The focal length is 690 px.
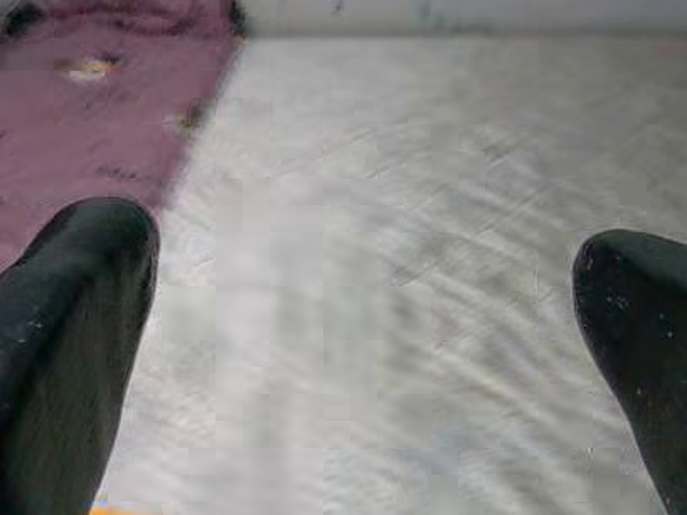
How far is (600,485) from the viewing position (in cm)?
52.5

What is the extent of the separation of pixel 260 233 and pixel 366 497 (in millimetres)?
371

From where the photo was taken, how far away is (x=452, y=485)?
52.7 cm

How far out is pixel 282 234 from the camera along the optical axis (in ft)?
2.639

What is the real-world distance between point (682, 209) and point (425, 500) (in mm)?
536

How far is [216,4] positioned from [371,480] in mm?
1020

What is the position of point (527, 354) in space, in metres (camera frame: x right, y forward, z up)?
(0.167, 0.640, -0.087)

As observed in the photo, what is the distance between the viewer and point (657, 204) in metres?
0.855

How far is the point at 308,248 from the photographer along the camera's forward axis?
0.781m

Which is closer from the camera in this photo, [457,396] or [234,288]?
[457,396]

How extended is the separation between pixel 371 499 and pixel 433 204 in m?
0.424

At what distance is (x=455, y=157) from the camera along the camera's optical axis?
95.8 cm

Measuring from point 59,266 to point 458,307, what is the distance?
2.091 ft

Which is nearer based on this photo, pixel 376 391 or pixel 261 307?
pixel 376 391

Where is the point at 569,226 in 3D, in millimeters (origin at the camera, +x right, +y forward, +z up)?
(264, 814, 37)

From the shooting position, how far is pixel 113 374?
0.294ft

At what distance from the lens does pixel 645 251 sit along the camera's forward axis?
0.090 metres

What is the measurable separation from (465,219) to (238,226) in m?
0.270

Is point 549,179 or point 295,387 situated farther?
point 549,179

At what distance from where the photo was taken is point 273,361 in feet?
2.080

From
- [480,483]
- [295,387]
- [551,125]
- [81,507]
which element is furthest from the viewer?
[551,125]

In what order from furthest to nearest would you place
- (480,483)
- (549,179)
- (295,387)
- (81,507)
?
1. (549,179)
2. (295,387)
3. (480,483)
4. (81,507)

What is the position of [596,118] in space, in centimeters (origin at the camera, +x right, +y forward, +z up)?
(39.4, 106.9, 21.7)
